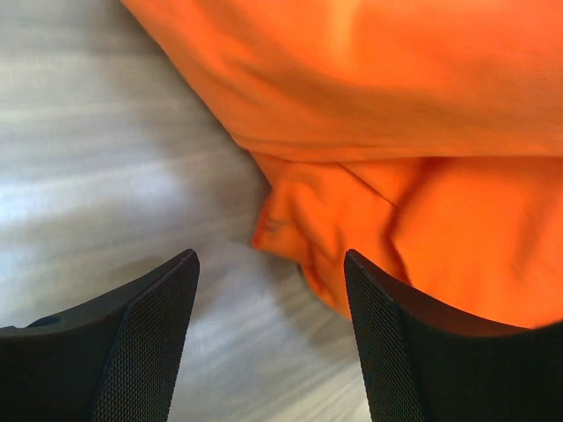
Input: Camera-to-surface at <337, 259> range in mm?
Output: about 178 mm
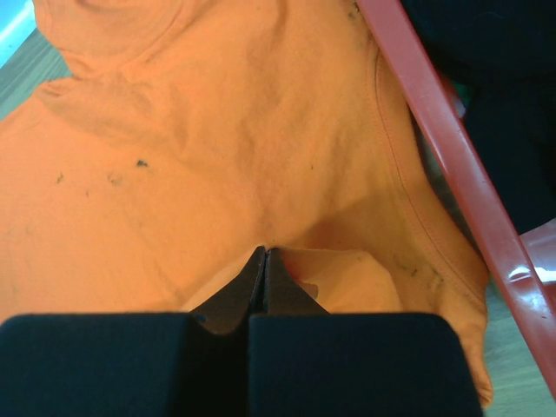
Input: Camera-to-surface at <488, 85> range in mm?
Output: about 163 mm
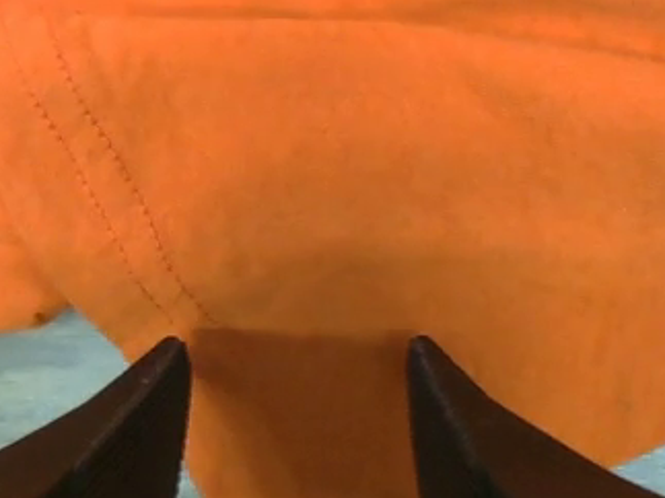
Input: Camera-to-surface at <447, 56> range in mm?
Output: about 139 mm
